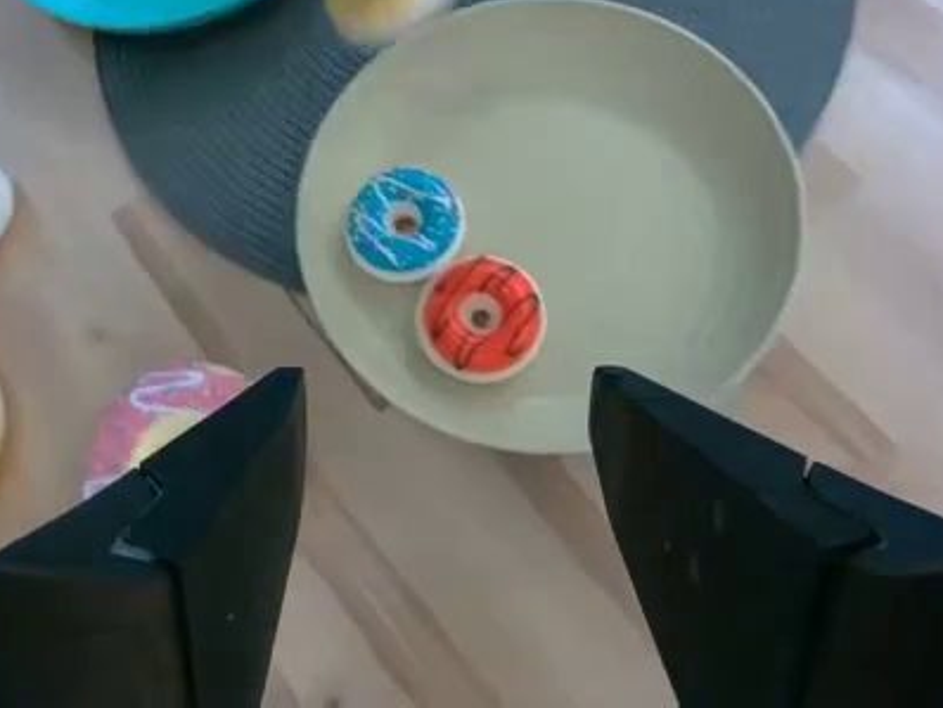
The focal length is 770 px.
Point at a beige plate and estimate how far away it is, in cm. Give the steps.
Location: (598, 131)
Opposite edges: (299, 224), (799, 224)
Size in the image = 799 - 299 = 500 px
Physical size: about 19.8 cm
Distance = focal length * physical size / size in the image = 770 * 19.8 / 500 = 30.5 cm
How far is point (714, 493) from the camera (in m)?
0.073
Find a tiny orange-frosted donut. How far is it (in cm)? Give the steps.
Location: (482, 320)
Opposite edges: (418, 319), (546, 319)
Size in the image = 546 - 418 = 128 px
Physical size: about 4.9 cm
Distance = focal length * physical size / size in the image = 770 * 4.9 / 128 = 29.5 cm
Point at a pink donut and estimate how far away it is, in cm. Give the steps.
Location: (183, 391)
Opposite edges: (90, 455), (218, 365)
Size in the image = sqrt((218 - 90)^2 + (455 - 365)^2) = 156 px
Physical size: about 5.9 cm
Distance = focal length * physical size / size in the image = 770 * 5.9 / 156 = 29.1 cm
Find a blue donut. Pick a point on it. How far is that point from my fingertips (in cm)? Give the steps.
Where the fingertips would meet: pixel (471, 414), depth: about 10.9 cm
Blue donut: pixel (403, 233), depth: about 31.6 cm
Forward = object depth - fingertip depth = 31.6 - 10.9 = 20.7 cm
Right of the fingertips: about -0.8 cm
Down from the fingertips: about -3.9 cm
Distance = sqrt(forward^2 + right^2 + down^2) = sqrt(20.7^2 + (-0.8)^2 + (-3.9)^2) = 21.1 cm
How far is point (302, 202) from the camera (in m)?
0.323
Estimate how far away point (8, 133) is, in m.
0.383
